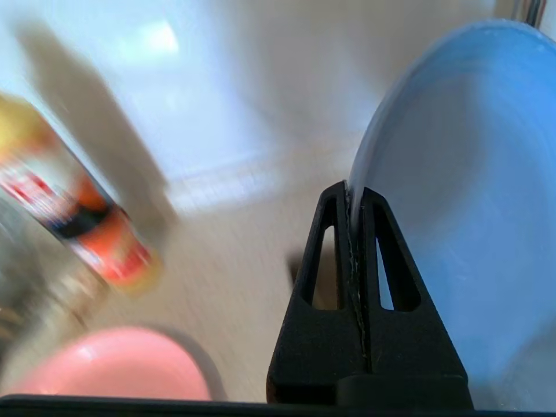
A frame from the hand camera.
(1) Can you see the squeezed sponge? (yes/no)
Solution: No
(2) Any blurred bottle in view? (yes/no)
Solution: Yes
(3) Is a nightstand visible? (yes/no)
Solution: No
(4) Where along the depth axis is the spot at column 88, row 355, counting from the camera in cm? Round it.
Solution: 35 centimetres
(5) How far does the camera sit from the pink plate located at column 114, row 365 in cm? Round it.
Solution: 35 centimetres
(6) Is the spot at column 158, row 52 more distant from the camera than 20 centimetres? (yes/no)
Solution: Yes
